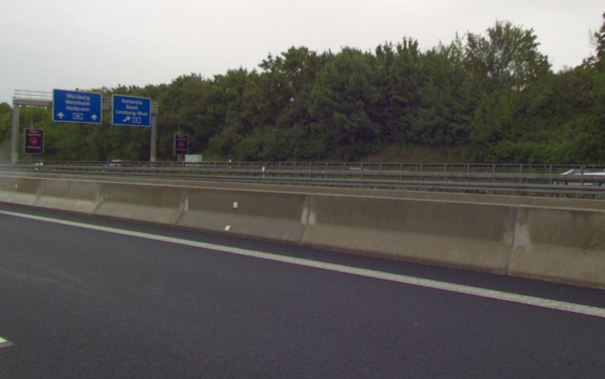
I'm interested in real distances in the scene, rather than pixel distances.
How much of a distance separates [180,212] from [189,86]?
70508 mm

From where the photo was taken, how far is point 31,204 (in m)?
16.9

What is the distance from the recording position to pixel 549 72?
5146 centimetres

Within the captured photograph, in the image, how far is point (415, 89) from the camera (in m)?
54.9

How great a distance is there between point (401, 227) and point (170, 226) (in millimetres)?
5485

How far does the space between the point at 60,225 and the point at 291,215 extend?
604 cm

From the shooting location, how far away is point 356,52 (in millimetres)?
64251

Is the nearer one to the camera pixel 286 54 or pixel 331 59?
pixel 331 59

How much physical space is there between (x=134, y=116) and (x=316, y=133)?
2684cm

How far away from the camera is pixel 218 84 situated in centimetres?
7731

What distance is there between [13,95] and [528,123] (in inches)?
2073

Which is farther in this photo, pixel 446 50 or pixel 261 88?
pixel 261 88

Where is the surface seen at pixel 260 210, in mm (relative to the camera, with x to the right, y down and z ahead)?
(-716, 334, 10247)

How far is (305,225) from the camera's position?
940 cm

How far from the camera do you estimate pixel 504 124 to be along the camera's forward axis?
46.0 metres

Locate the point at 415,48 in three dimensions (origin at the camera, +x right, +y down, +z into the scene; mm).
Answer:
(11575, -13931, 58146)

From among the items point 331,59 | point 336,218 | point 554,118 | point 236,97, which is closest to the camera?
point 336,218

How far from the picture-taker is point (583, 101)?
43698mm

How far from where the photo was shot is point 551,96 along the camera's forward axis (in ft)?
150

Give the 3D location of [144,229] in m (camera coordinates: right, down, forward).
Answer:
(-3.16, 0.77, 12.16)

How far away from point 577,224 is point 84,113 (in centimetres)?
6866

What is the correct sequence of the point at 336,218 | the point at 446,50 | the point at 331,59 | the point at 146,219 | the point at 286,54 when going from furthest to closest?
1. the point at 286,54
2. the point at 331,59
3. the point at 446,50
4. the point at 146,219
5. the point at 336,218

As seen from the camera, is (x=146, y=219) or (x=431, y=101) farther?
(x=431, y=101)
